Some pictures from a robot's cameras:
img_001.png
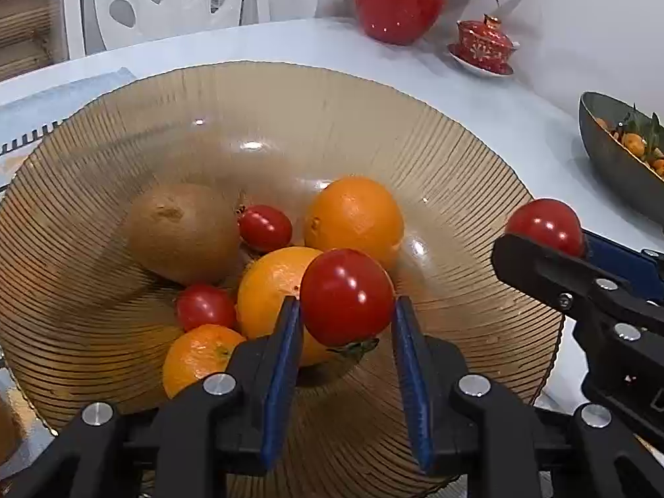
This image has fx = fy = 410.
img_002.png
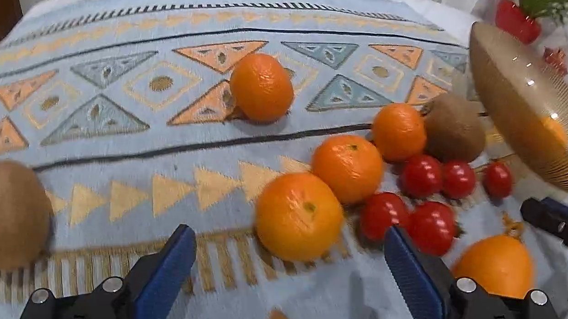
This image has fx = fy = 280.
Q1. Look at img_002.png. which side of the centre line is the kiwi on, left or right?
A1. Right

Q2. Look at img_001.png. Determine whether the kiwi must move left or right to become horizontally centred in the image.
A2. Right

